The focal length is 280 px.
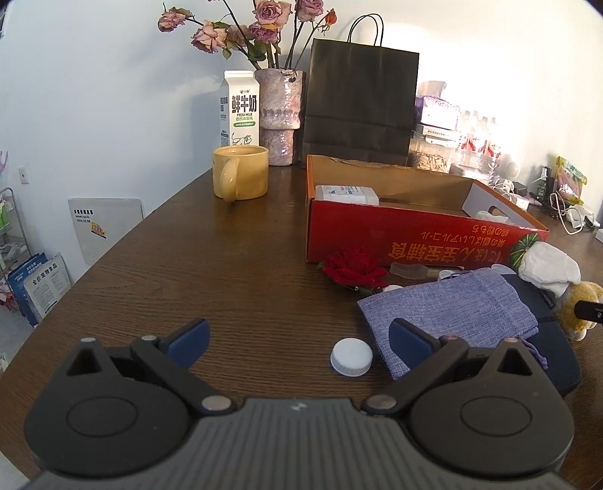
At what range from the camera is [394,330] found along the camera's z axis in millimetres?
128

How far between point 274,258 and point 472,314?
205 millimetres

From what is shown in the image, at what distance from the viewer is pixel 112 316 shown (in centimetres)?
20.4

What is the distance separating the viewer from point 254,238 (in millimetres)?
340

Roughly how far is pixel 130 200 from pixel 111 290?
2.556 feet

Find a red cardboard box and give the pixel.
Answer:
(415,241)

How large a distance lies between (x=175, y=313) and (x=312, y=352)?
0.119m

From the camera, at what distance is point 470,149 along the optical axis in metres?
0.636

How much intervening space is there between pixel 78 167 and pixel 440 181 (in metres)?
1.185

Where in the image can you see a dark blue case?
(554, 347)

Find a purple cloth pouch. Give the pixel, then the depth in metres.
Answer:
(449, 313), 0.199 metres

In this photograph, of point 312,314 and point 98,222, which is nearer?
point 312,314

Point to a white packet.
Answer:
(345, 194)

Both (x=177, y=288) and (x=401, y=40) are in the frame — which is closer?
(x=177, y=288)

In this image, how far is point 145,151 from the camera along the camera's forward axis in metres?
0.771

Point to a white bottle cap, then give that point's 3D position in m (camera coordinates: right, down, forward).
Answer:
(351,357), at (0.036, 0.072, 0.181)

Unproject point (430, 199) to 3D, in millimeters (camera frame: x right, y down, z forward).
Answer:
(245, -98, 481)

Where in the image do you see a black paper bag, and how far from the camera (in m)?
[360,102], 0.568 m

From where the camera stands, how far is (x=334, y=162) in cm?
45.4

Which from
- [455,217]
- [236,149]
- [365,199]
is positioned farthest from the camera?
[236,149]

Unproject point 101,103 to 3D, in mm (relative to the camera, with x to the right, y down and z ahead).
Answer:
(-678, -507, 685)

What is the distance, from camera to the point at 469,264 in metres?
0.290

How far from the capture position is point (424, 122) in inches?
21.43
